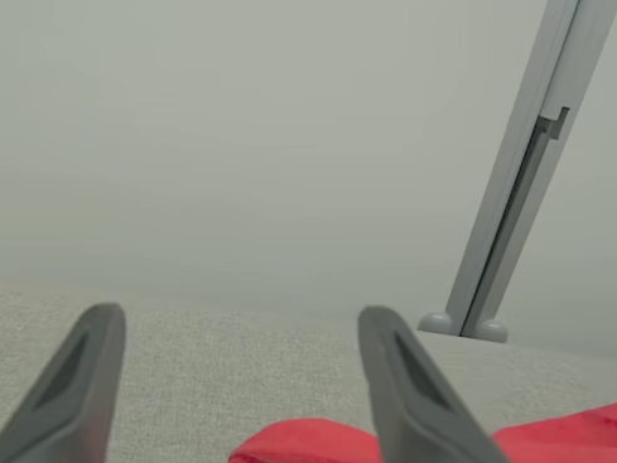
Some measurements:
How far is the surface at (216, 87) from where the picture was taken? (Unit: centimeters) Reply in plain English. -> Somewhere near 65.6 cm.
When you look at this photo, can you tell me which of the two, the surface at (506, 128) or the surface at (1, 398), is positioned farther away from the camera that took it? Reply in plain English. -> The surface at (506, 128) is farther.
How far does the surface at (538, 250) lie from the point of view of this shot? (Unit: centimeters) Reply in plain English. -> The depth is 74.5 cm.
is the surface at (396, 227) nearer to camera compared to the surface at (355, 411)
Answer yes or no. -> no
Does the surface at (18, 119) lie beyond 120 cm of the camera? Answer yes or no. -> no
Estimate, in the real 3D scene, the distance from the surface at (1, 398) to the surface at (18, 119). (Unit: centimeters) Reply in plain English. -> 44.5 cm
